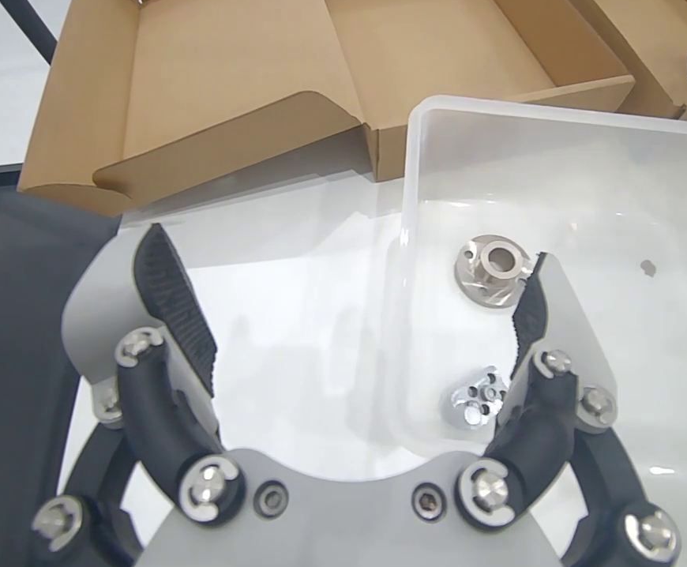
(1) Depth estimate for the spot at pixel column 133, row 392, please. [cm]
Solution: 7.9 centimetres
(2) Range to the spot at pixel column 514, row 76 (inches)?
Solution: 13.7 inches
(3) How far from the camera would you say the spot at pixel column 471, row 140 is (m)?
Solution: 0.249 metres
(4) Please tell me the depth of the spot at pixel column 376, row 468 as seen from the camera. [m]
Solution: 0.239 metres
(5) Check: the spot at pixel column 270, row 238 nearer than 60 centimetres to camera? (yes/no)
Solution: Yes
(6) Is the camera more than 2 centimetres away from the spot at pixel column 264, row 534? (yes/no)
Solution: Yes
